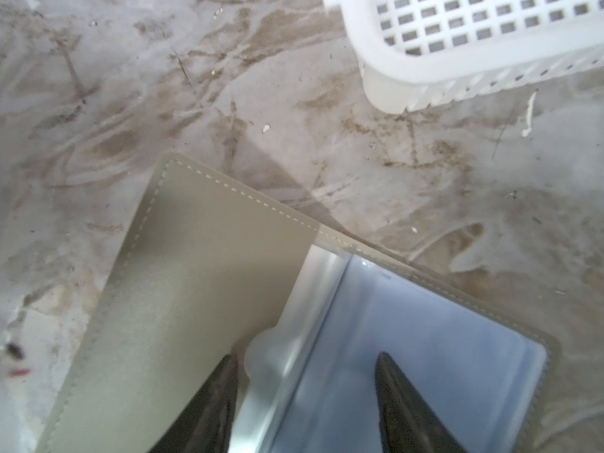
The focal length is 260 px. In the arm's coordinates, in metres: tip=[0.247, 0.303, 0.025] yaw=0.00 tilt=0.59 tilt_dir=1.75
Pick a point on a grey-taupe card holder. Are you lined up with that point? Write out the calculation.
Grey-taupe card holder: pixel (232, 274)
Where the gripper would land: (310, 361)
Offset right in the image ~ -0.034 m
Offset up in the image ~ 0.031 m
Image right, in the arm's axes = (cos(yaw), sin(yaw)) = (cos(0.00), sin(0.00)) = (1.000, 0.000)
Image up, in the arm's axes = (-sin(yaw), cos(yaw)) = (0.000, 1.000)
Move = offset right * image right + offset up * image up = -0.034 * (1.000, 0.000) + 0.031 * (0.000, 1.000) = (-0.034, 0.031) m
Target = tip + move = (0.247, 0.303) + (-0.034, 0.031) = (0.213, 0.334) m
Distance to move = sqrt((-0.034)**2 + 0.031**2) = 0.046 m
Lined up (within 0.02 m)? 0.046 >= 0.02, so no
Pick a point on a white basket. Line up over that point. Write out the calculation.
White basket: pixel (590, 31)
Where the gripper would land: (310, 361)
Offset right in the image ~ 0.076 m
Offset up in the image ~ 0.093 m
Image right, in the arm's axes = (cos(yaw), sin(yaw)) = (cos(0.00), sin(0.00)) = (1.000, 0.000)
Image up, in the arm's axes = (-sin(yaw), cos(yaw)) = (0.000, 1.000)
Move = offset right * image right + offset up * image up = 0.076 * (1.000, 0.000) + 0.093 * (0.000, 1.000) = (0.076, 0.093) m
Target = tip + move = (0.247, 0.303) + (0.076, 0.093) = (0.323, 0.396) m
Distance to move = sqrt(0.076**2 + 0.093**2) = 0.120 m
Lined up already (within 0.02 m)? 0.120 >= 0.02, so no
